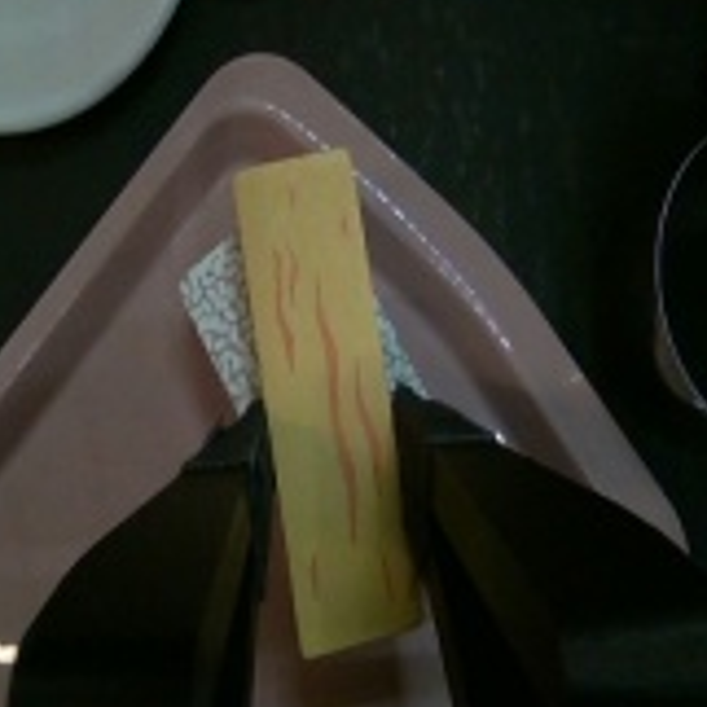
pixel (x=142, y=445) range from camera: 0.169 m.
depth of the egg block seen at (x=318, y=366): 0.138 m.
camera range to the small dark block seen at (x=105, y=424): Can't see any small dark block.
